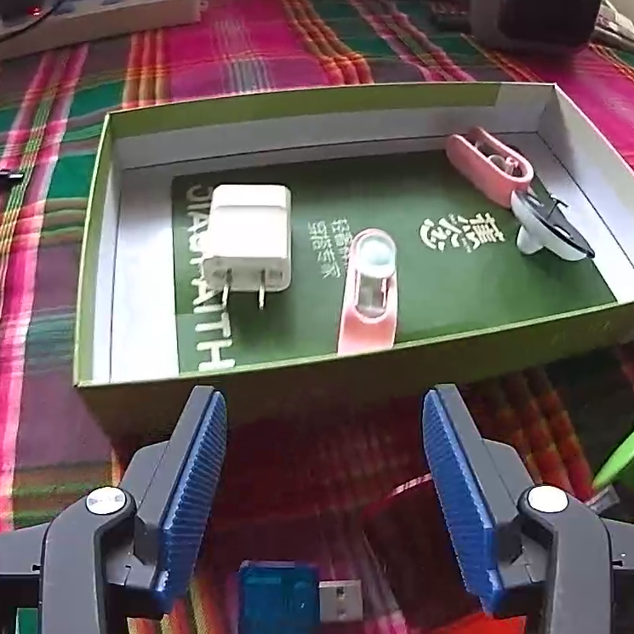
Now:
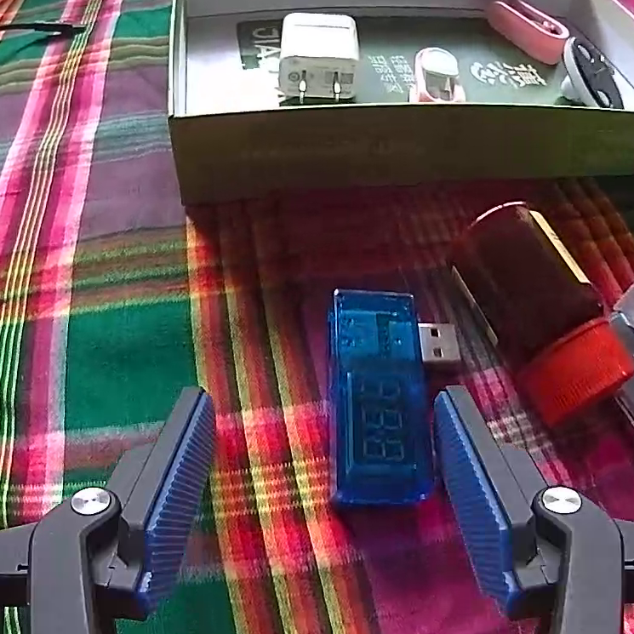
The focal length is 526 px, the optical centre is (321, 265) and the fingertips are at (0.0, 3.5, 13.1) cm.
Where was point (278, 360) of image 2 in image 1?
[197, 607]
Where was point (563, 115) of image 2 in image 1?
[500, 333]
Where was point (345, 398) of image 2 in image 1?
out of view
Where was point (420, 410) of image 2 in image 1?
out of view
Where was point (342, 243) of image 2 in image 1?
[261, 484]
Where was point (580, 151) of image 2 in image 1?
[525, 351]
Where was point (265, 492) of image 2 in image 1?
out of view
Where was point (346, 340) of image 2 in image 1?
[252, 605]
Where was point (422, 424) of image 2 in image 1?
out of view
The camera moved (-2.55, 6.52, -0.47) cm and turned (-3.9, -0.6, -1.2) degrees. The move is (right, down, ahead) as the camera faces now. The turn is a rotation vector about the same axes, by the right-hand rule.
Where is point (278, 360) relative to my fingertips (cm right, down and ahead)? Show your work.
Match in image 1: (197, 607)
Lens distortion: too large to triangulate
Depth ≈ 13.8 cm
Right of the camera = (x − centre x) × depth / focal length = (278 − 321) × 13.8 / 526 = -1.1 cm
Down from the camera = (y − centre y) × depth / focal length = (360 − 265) × 13.8 / 526 = 2.5 cm
Offset = (right, down, depth) − fingertips = (-1.1, 2.5, 13.8) − (0.0, 3.5, 13.1) = (-1.1, -1.0, 0.7) cm
Between the fingers? maybe
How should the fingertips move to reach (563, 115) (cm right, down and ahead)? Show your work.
Match in image 1: (500, 333)
Lens distortion: too large to triangulate
Depth ≈ 16.5 cm
Right of the camera ≈ 8.5 cm
Down from the camera ≈ -5.3 cm
Offset = (right, down, depth) − fingertips = (8.5, -5.3, 16.5) − (0.0, 3.5, 13.1) = (8.5, -8.8, 3.4) cm
Between the fingers? no
